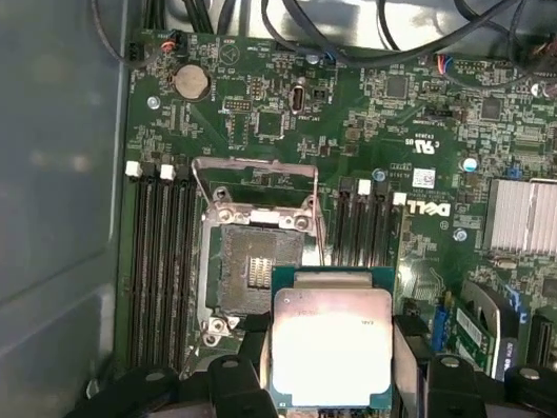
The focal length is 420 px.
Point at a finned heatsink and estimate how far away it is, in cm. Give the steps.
Location: (532, 219)
Edges: (525, 253), (531, 182)
Span in pixels = sqrt((531 - 525)^2 + (253 - 182)^2) = 71 px
Physical span: about 4.2 cm
Distance = focal length * physical span / span in pixels = 420 * 4.2 / 71 = 24.8 cm
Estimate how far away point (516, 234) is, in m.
0.246
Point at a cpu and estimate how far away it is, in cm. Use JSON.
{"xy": [330, 343], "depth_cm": 14.3}
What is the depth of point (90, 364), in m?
0.252
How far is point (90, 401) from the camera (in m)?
0.090
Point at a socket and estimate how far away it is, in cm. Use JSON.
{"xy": [260, 259], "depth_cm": 25.9}
